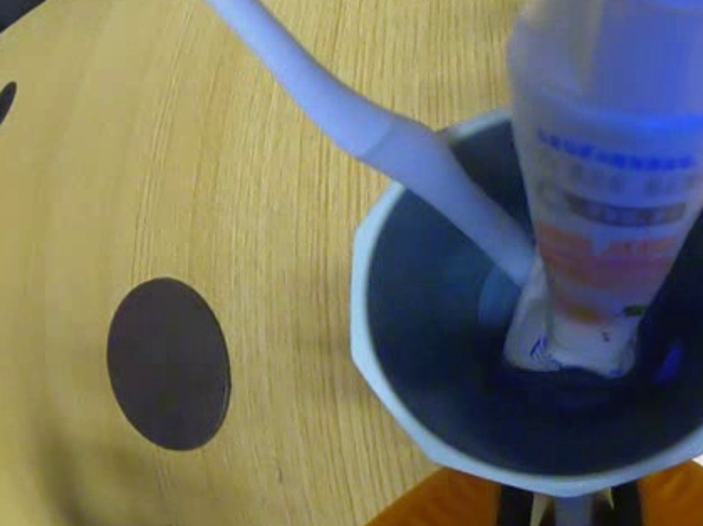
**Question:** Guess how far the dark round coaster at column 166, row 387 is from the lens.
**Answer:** Approx. 0.268 m

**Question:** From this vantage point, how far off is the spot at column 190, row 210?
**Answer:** Approx. 0.273 m

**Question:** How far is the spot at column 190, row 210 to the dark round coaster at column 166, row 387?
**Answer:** Approx. 0.103 m

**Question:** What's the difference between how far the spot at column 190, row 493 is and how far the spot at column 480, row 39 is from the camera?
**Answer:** Approx. 0.045 m

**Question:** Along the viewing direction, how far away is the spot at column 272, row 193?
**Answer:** Approx. 0.250 m

